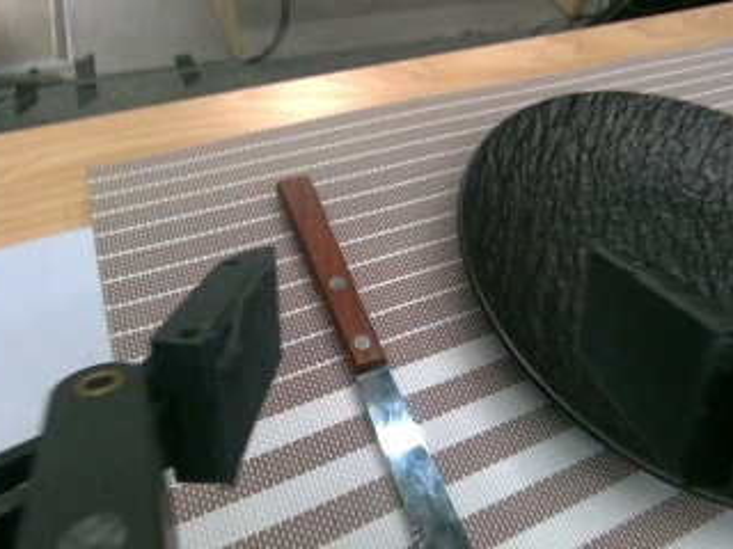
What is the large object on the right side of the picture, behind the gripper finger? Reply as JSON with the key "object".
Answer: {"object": "black textured plate"}
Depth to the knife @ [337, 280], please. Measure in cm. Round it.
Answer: 20 centimetres
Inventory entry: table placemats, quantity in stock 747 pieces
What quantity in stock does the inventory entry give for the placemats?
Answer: 747 pieces
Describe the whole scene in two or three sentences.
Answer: A light wooden table is covered partly by a brown and white striped placemat, with a black textured dish on the right and a knife-like utensil with a wooden handle in the middle. Two dark gripper fingers reach into the view from the left and right. Beyond the table edge, the grey floor and some cables can be seen.
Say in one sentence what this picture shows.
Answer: A gripper is held over a striped placemat on which a wooden-handled metal utensil lies beside a black textured plate.
